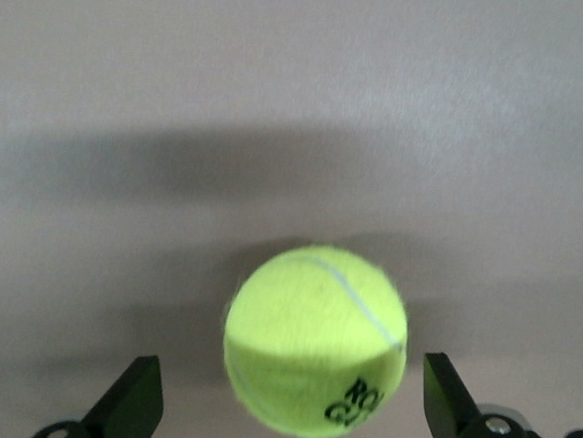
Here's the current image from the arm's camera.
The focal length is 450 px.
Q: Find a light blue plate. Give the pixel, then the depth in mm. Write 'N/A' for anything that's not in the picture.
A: N/A
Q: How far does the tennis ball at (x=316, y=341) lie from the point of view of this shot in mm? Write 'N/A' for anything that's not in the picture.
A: 149 mm
